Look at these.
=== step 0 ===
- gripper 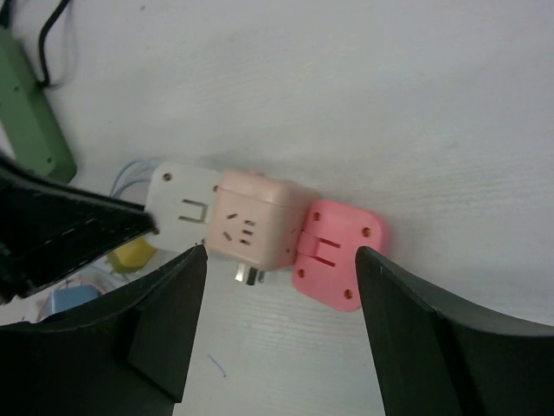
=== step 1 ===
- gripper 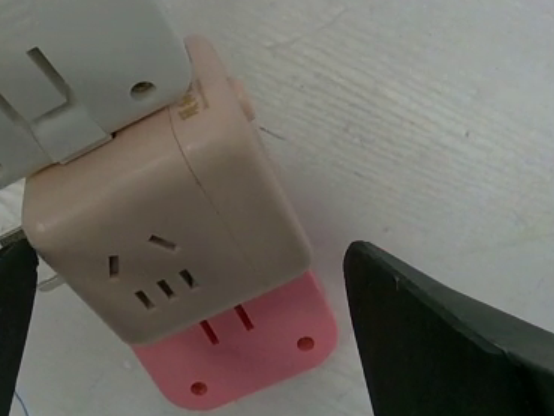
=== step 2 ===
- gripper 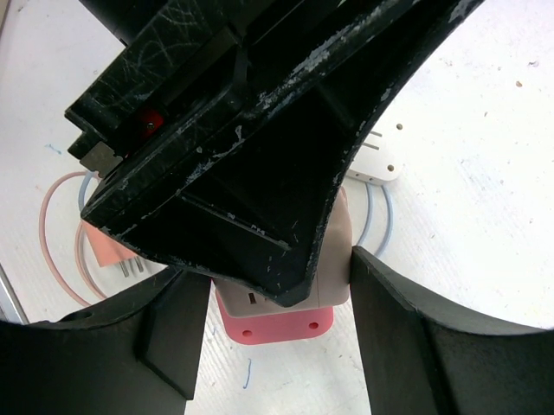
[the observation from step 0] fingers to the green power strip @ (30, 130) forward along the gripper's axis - 9.2 inches
